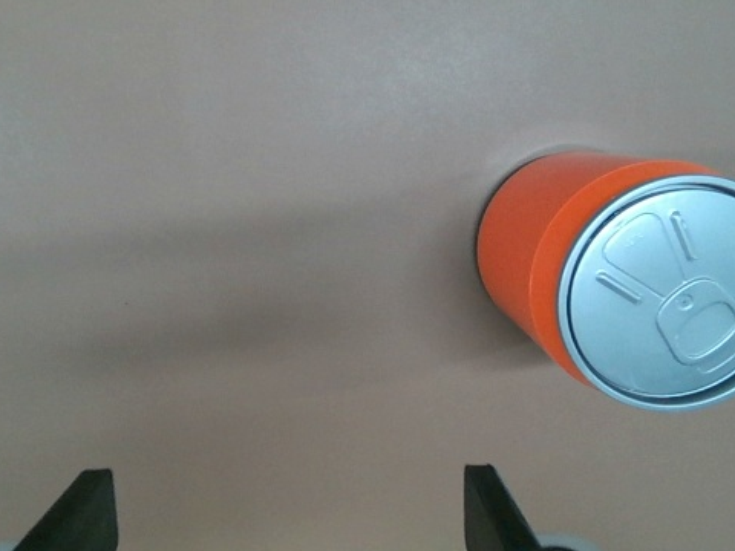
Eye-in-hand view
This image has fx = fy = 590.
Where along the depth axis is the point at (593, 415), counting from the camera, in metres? 0.654
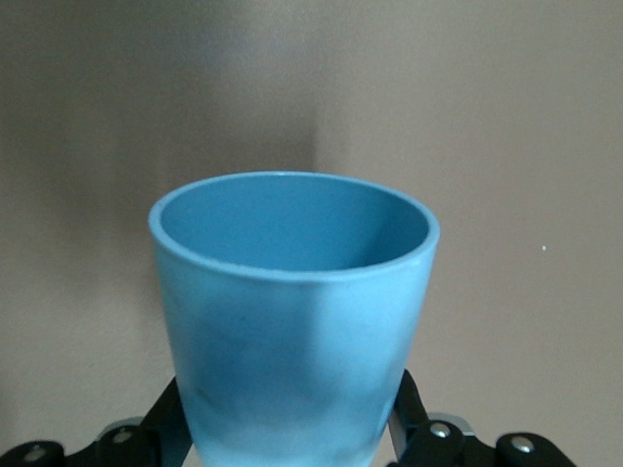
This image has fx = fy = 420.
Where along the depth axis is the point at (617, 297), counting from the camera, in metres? 0.260
